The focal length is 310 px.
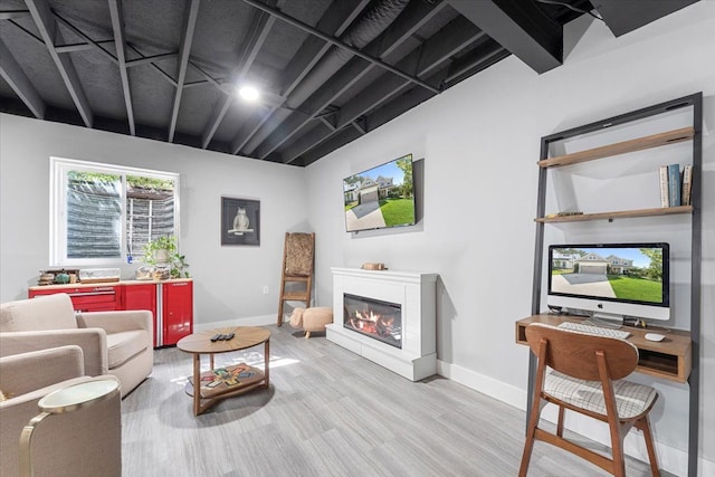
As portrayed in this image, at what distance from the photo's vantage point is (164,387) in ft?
9.12

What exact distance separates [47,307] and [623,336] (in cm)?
393

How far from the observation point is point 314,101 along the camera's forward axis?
337 centimetres

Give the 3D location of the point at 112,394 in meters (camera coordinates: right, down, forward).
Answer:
(-0.89, 0.57, 1.11)

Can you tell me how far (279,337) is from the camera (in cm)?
426

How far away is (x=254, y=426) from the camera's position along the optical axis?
217cm

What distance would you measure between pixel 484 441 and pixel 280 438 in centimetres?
132

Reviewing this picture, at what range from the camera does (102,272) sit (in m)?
3.67

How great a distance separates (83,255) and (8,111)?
173 centimetres

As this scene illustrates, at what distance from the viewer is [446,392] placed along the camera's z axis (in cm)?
263

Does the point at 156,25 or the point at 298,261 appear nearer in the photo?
the point at 156,25

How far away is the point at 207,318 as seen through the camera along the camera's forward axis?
4.51 m

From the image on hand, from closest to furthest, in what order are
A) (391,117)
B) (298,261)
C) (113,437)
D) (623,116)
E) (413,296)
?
(113,437)
(623,116)
(413,296)
(391,117)
(298,261)

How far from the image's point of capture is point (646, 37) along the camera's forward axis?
5.91 feet

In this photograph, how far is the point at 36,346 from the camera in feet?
6.81

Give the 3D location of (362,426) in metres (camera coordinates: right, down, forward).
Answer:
(0.04, 1.31, 2.15)

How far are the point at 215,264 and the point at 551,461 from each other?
441cm

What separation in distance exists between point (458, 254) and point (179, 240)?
3.78 meters

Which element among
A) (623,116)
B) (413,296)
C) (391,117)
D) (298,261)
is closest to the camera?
(623,116)

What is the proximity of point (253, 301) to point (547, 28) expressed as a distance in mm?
4752

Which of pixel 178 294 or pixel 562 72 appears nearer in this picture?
pixel 562 72

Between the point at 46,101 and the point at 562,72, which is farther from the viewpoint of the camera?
the point at 46,101

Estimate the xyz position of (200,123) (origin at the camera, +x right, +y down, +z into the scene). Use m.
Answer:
(-2.10, -1.54, 4.11)
